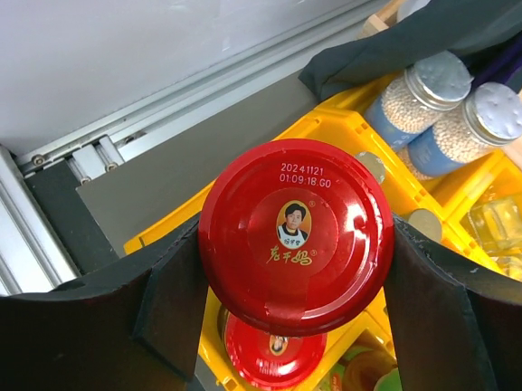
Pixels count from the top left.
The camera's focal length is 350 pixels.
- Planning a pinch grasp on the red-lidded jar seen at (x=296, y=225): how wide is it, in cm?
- About 6.3 centimeters.
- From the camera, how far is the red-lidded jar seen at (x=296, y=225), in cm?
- About 11.5 centimeters.
